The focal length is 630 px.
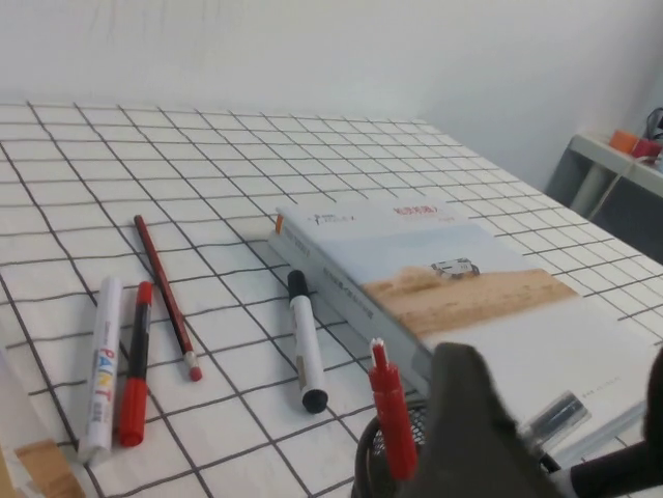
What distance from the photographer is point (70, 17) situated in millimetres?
632

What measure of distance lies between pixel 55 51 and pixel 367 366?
0.47m

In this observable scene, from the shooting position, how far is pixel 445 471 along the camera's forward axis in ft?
0.23

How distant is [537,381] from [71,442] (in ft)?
0.94

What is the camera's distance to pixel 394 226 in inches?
22.05

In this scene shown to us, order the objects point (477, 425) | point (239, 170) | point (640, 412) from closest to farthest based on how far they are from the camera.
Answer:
point (477, 425) → point (640, 412) → point (239, 170)

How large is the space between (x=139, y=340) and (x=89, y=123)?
35.0 cm

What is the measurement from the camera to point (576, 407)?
0.797 feet

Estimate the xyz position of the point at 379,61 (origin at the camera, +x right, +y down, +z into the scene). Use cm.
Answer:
(7.8, -28.4, 91.1)

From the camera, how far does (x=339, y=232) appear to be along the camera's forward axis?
0.52 metres

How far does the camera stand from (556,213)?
0.82m

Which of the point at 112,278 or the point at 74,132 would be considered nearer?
the point at 112,278

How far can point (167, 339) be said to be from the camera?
15.73 inches

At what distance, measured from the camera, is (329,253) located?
0.48 meters

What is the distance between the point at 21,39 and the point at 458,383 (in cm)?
65.3

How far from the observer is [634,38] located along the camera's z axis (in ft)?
4.11

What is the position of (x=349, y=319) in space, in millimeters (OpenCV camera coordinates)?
(18, 46, 469)

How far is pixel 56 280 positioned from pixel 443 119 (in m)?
0.79

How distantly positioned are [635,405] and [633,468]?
247mm

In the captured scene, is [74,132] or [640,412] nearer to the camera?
[640,412]

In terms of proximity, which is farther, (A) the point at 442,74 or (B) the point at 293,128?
(A) the point at 442,74

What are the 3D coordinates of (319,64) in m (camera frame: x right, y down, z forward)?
(-0.008, -0.261, 0.850)

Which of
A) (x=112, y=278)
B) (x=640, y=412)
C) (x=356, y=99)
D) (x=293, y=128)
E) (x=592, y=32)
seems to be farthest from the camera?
(x=592, y=32)
